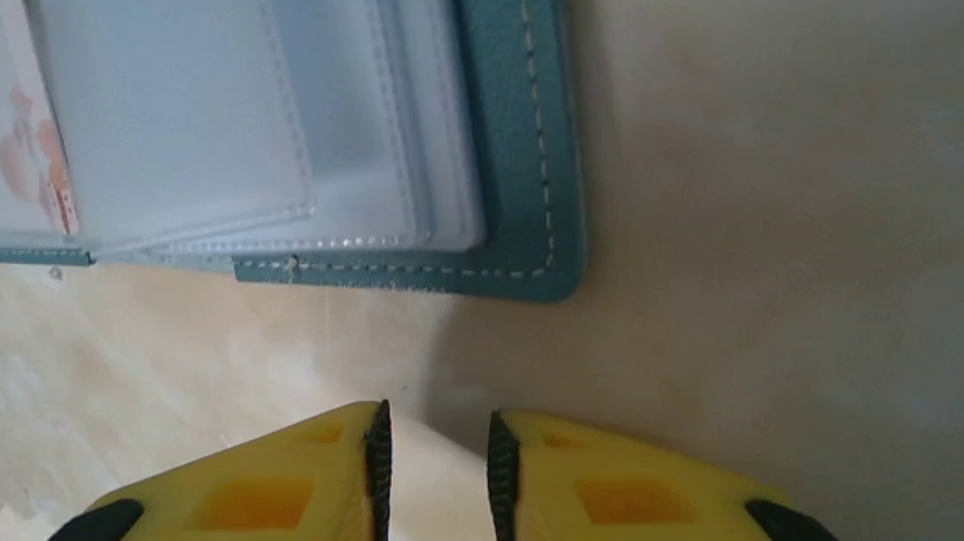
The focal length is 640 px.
Which way is the white credit card at pixel (2, 147) from the gripper, left or right?
Options: left | right
Answer:
left
what is distance of the white credit card at pixel (2, 147) to the camera
Options: 121 millimetres | 181 millimetres | 81 millimetres | 55 millimetres
Answer:
121 millimetres
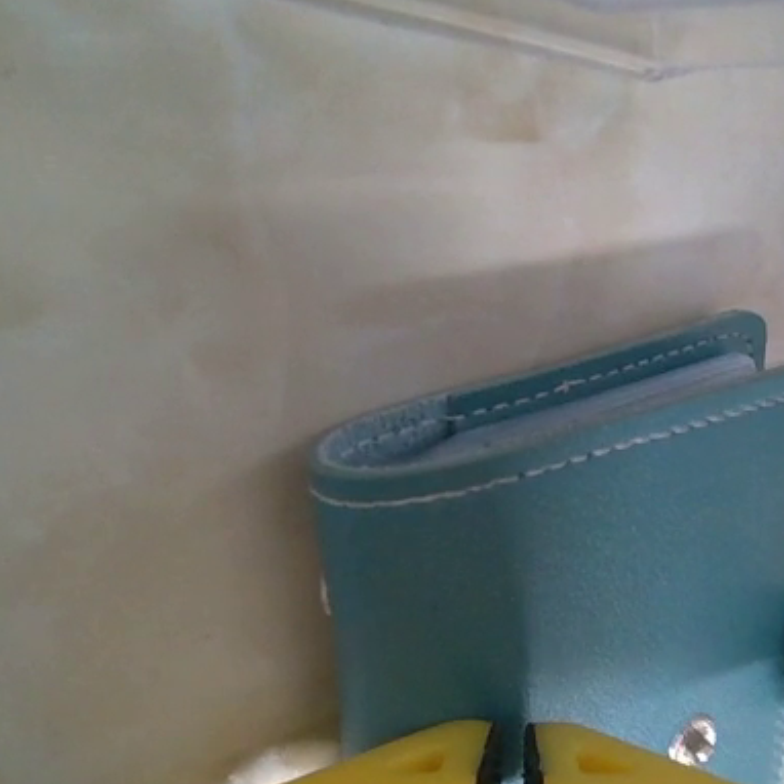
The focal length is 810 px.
Which way is the card holder at pixel (604, 569) from the gripper, left or right?
Options: left | right
Answer:
right
what is distance of the card holder at pixel (604, 569) to the camera
Options: 55 millimetres | 92 millimetres
Answer:
92 millimetres
